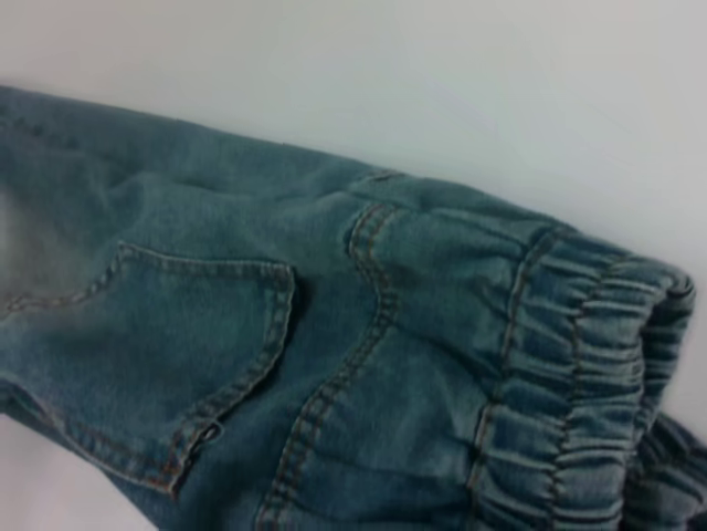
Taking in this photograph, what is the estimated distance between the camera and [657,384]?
0.725ft

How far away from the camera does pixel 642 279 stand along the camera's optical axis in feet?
0.691

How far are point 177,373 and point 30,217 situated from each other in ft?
0.513

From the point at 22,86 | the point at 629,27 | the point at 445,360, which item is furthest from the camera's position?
the point at 22,86

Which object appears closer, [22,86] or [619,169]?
[619,169]

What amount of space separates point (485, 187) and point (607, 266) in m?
0.081

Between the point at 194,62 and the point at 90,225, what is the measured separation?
11.7cm

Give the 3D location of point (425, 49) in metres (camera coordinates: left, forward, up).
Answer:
(-0.033, 0.334, 0.108)

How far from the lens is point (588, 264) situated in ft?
0.722

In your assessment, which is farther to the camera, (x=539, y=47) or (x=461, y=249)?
(x=539, y=47)

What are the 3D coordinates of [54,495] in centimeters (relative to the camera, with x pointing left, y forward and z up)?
(13.5, 29.8, -10.0)

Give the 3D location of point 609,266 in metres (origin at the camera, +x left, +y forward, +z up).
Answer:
(-0.081, 0.218, 0.000)

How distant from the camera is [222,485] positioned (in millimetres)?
249

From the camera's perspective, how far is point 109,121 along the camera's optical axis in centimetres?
38.2

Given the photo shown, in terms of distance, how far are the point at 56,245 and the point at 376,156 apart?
0.583 ft

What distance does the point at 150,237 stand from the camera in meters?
0.320

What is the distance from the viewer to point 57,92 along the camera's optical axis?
1.425 feet

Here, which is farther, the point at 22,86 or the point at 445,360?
the point at 22,86

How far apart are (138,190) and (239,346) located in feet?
0.374

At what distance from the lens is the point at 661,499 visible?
210 millimetres

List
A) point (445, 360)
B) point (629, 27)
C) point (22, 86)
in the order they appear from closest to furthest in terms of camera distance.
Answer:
point (445, 360) < point (629, 27) < point (22, 86)

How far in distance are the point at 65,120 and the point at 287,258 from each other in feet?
0.642

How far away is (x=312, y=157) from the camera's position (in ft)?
1.040
